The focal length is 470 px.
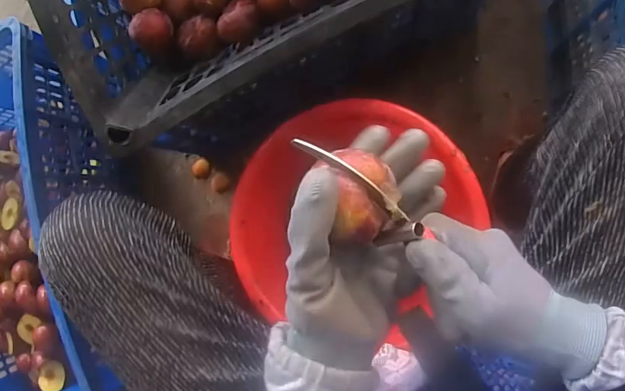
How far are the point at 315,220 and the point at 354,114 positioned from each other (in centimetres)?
28.8

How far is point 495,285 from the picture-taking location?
0.241 m

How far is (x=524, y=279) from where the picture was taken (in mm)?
249

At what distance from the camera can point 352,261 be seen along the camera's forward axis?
0.291 metres

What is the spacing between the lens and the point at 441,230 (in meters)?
0.265

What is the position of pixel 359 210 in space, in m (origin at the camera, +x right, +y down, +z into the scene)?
(0.025, 0.008, 0.248)

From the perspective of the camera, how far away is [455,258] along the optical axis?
0.811ft

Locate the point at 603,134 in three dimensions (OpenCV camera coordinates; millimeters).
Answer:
(205, -49, 286)

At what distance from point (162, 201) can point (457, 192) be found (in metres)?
0.558

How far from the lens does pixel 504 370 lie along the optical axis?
32.5 centimetres

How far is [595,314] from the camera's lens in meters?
0.246

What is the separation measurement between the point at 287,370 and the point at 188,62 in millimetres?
410

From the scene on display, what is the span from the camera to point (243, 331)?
0.379 meters

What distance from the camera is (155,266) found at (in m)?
0.362

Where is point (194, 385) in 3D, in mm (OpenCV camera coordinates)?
(-101, 147, 346)
